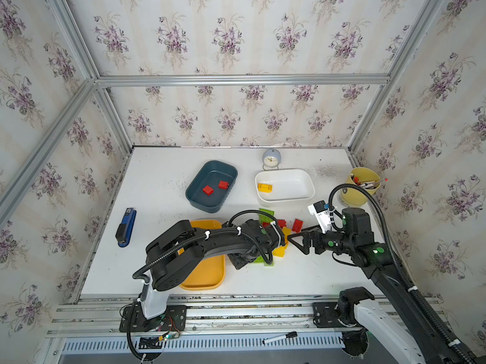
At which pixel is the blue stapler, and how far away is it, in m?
(123, 234), 0.885 m
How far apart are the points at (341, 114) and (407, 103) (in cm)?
27.8
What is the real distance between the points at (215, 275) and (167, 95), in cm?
80.3
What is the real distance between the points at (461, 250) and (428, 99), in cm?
50.8
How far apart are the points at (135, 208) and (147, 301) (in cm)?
49.8
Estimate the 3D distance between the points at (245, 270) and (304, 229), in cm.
25.4
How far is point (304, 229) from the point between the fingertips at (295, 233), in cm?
4.8
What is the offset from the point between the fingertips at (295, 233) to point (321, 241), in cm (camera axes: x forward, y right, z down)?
-8.9, 5.4, -0.2
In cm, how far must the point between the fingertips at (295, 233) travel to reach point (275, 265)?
17.1
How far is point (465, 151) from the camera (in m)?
0.71
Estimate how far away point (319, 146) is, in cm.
128.7
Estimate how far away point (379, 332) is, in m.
0.56
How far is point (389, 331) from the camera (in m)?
0.54
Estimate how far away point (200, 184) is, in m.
1.06
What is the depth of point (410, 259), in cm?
91.0
